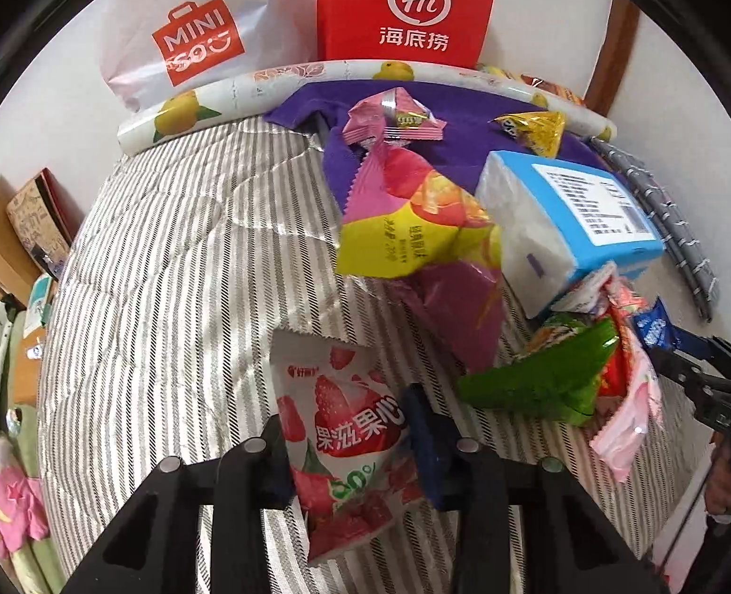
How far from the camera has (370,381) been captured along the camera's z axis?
0.318 ft

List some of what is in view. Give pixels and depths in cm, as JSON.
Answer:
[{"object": "blue tissue pack", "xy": [572, 216], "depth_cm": 11.9}, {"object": "strawberry snack packet", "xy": [346, 442], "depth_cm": 8.0}, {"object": "green packet", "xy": [544, 385], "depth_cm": 9.3}, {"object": "striped cloth", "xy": [176, 272], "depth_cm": 15.4}]

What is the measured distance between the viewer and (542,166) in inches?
5.57

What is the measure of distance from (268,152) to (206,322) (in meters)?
0.171

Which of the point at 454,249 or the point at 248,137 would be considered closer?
the point at 454,249

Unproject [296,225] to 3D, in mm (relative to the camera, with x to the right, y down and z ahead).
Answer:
(-44, -46, 178)

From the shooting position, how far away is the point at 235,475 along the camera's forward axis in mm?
60

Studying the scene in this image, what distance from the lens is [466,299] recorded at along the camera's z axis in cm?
10.3

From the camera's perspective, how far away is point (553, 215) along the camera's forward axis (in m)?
0.119

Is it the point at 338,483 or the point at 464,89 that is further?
the point at 464,89

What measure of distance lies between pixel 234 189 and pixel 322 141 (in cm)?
9.2

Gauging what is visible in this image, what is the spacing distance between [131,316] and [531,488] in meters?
0.211

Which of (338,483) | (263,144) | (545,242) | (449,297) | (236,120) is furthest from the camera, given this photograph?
(236,120)

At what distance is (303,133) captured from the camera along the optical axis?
250 millimetres

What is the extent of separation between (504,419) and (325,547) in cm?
10.0

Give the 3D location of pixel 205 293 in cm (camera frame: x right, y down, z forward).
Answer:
(-9.1, -0.3, 14.7)

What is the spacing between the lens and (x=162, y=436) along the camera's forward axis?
103 millimetres

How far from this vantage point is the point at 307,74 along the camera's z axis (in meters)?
0.242
